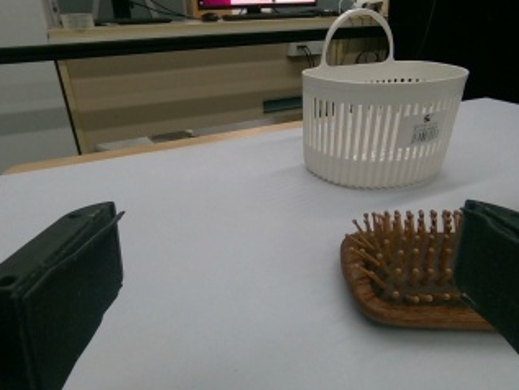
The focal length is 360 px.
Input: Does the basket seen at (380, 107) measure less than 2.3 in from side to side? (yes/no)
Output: No.
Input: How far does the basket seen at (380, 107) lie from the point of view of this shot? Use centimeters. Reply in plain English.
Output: From the viewpoint of this photo, the basket seen at (380, 107) is 30 cm away.
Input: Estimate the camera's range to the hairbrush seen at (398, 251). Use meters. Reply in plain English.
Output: The hairbrush seen at (398, 251) appears at a camera distance of 0.21 m.
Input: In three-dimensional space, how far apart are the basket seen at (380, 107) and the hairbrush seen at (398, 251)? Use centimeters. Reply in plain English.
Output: The vector from the basket seen at (380, 107) to the hairbrush seen at (398, 251) has a length of 15 cm.
